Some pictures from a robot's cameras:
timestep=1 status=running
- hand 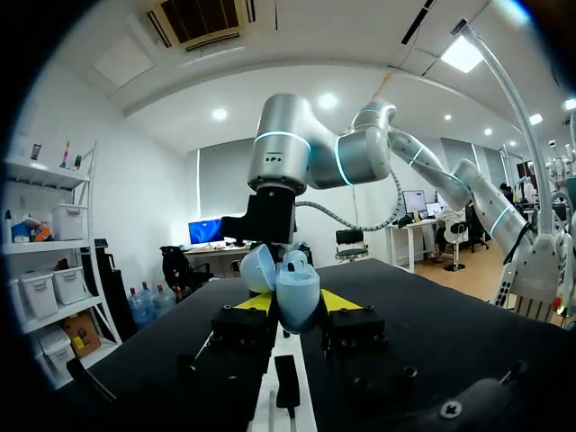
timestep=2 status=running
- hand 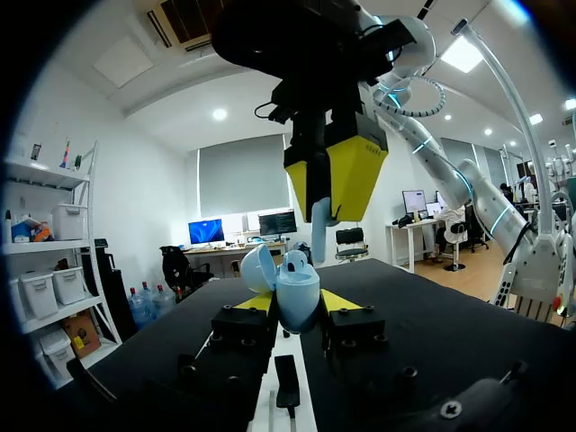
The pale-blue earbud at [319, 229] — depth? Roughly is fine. 92 mm
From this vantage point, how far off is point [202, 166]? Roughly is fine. 2771 mm
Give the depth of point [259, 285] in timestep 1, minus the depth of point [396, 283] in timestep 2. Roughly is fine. -306 mm
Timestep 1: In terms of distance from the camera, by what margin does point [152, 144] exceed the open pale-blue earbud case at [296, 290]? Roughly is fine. 1887 mm
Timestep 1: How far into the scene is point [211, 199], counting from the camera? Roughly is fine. 2741 mm
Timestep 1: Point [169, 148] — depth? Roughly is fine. 2400 mm
